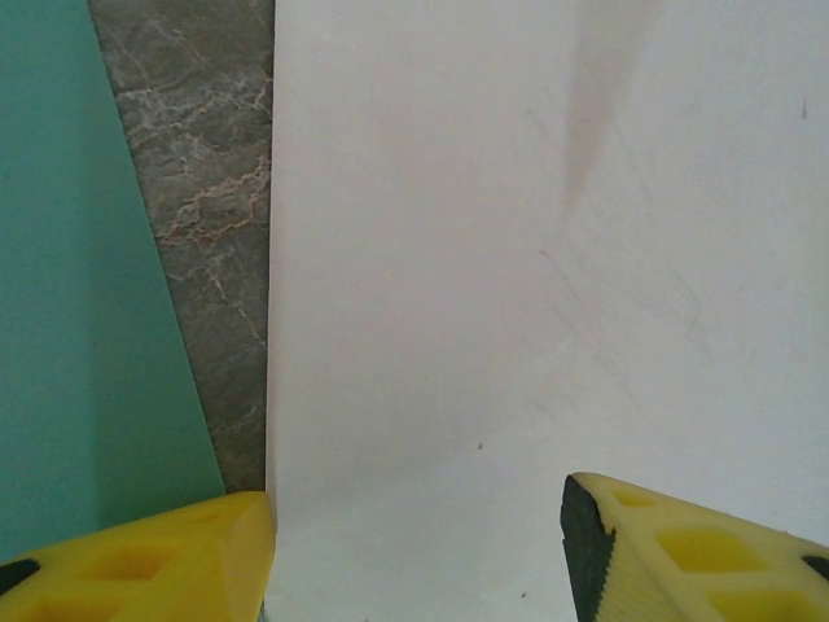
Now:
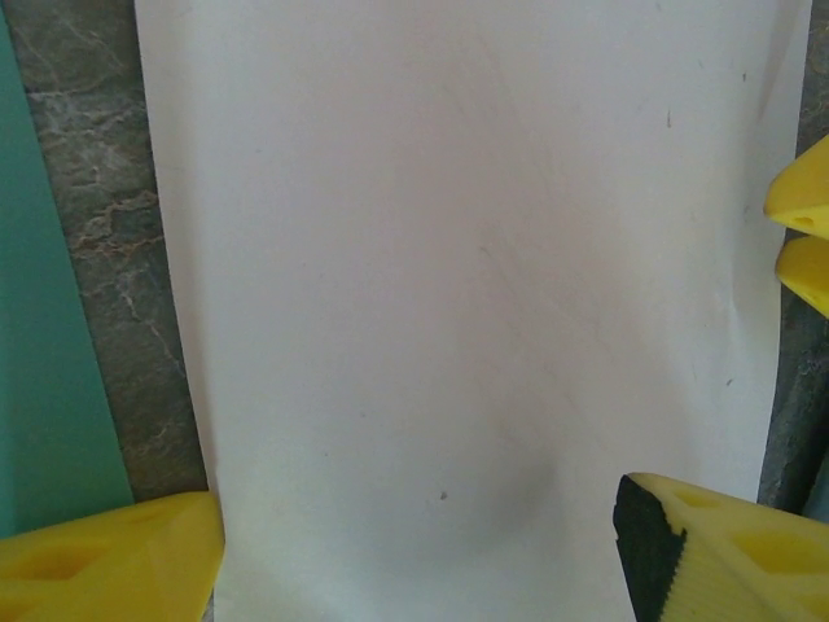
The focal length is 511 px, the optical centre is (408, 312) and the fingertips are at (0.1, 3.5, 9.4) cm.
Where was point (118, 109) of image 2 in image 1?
[201, 101]
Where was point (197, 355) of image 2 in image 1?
[275, 340]
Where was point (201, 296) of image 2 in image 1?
[283, 277]
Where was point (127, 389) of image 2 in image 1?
[219, 369]
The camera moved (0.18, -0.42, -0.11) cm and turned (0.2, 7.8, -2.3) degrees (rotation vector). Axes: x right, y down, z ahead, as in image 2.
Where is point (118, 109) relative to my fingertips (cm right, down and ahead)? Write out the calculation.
In image 1: (201, 101)
Lens distortion: small
Corrected for the turn = (201, 101) rotated by (-0.2, -7.8, 2.3) degrees = (125, 79)
Shift in y = 79 - 109 = -30 px
Pixels from centre = 79 - 312 = -233 px
Depth = (focal length · move down - pixels from centre · move ahead) / shift = (511 · (-0.42) - (-233) · (-0.11)) / (-30) = (-214.62 - 25.63) / (-30) = -240.25 / (-30) = 8.0 cm
Right of the camera = (x - centre x) · depth / focal length = (118 - 408) · 8.0 / 511 = -4.5 cm
Down from the camera = (y - centre y) · depth / focal length = (109 - 312) · 8.0 / 511 = -3.2 cm
From the fingertips = (right, down, depth) - fingertips = (-4.5, -3.2, 8.0) - (0.1, 3.5, 9.4) = (-4.6, -6.7, -1.4) cm
Between the fingers? no
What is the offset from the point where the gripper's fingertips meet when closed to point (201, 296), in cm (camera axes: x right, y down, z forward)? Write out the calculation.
In image 1: (283, 277)
Lens distortion: small
Corrected for the turn = (283, 277) rotated by (-0.2, -7.8, 2.3) degrees = (208, 271)
Shift in y = 271 - 296 = -25 px
Pixels from centre = 271 - 312 = -41 px
Depth = (focal length · move down - pixels from centre · move ahead) / shift = (511 · (-0.42) - (-41) · (-0.11)) / (-25) = (-214.62 - 4.51) / (-25) = -219.13 / (-25) = 8.8 cm
Right of the camera = (x - centre x) · depth / focal length = (201 - 408) · 8.8 / 511 = -3.6 cm
Down from the camera = (y - centre y) · depth / focal length = (296 - 312) · 8.8 / 511 = -0.3 cm
From the fingertips = (right, down, depth) - fingertips = (-3.6, -0.3, 8.8) - (0.1, 3.5, 9.4) = (-3.7, -3.8, -0.6) cm
Between the fingers? no
